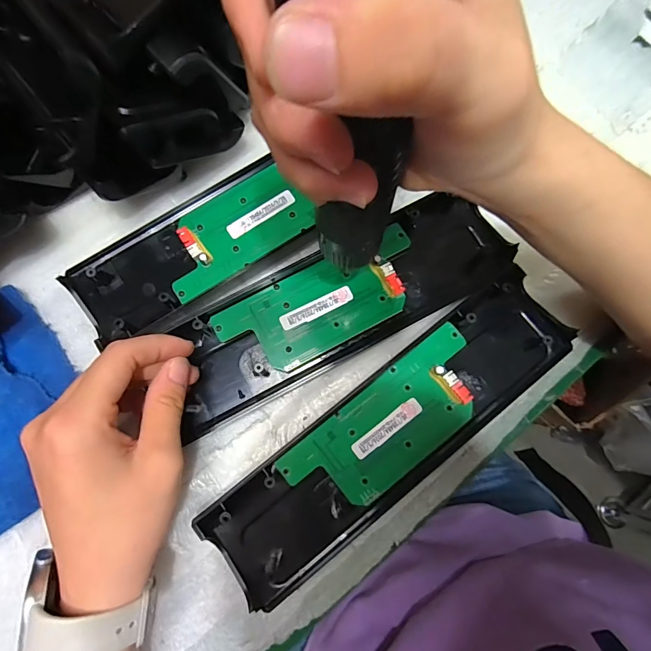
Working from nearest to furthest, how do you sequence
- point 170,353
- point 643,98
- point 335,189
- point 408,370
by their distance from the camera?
point 335,189 < point 170,353 < point 408,370 < point 643,98

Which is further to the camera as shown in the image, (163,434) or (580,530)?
(580,530)

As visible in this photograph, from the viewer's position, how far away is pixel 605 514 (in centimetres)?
97.9

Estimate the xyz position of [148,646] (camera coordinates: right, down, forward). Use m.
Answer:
(-0.099, 0.180, 0.217)

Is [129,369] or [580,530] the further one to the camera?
[580,530]

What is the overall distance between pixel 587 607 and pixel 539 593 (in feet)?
0.09

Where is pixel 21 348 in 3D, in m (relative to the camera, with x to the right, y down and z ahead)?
(-0.193, 0.015, 0.251)

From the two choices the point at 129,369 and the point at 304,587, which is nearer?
the point at 129,369

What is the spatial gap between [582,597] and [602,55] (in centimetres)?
37.3

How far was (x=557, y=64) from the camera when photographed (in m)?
0.32

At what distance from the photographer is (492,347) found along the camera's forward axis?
0.26m

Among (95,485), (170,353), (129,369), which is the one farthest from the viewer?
(170,353)

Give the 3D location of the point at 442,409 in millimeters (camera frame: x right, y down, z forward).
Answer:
(71, 52, 244)

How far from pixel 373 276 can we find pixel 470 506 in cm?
24.1

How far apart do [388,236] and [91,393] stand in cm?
19.6

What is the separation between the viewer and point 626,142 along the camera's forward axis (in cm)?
30.2

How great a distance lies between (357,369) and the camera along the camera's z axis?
0.26m

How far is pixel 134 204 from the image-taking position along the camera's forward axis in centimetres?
27.9

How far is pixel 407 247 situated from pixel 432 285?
3.0cm

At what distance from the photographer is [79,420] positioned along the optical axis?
17.0cm

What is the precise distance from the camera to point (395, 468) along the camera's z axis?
0.24 metres

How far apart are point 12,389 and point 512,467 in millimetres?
449

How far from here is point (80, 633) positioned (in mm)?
163
